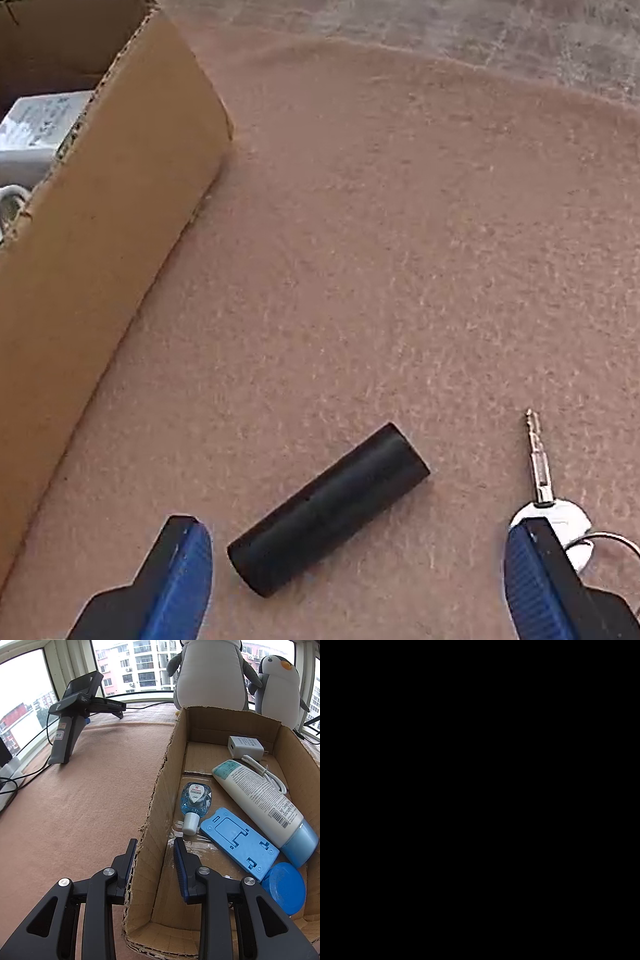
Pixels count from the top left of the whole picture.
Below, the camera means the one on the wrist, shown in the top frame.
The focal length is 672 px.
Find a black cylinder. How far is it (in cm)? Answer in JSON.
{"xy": [331, 509], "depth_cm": 15.6}
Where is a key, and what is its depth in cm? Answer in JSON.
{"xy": [543, 474], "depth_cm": 15.7}
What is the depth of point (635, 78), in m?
0.199
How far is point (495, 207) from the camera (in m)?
0.190
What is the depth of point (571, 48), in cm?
20.9
